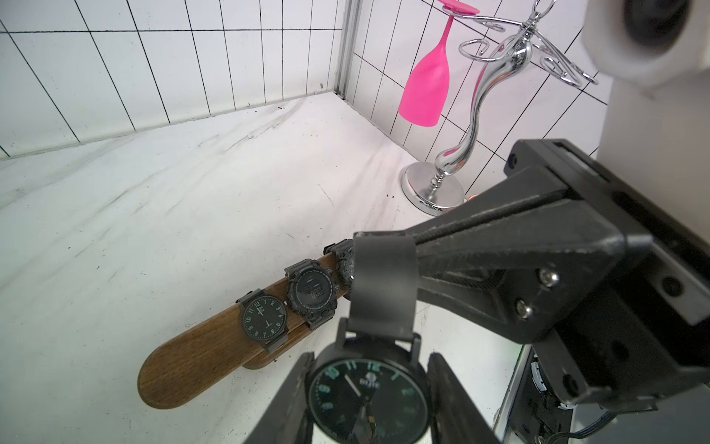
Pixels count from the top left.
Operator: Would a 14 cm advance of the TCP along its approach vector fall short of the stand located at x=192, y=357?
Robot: no
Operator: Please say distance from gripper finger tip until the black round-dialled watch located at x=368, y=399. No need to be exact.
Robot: 2 cm
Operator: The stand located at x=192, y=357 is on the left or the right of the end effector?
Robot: left
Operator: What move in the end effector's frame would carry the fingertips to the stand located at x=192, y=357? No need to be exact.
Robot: left by 14 cm / down by 10 cm / forward by 7 cm
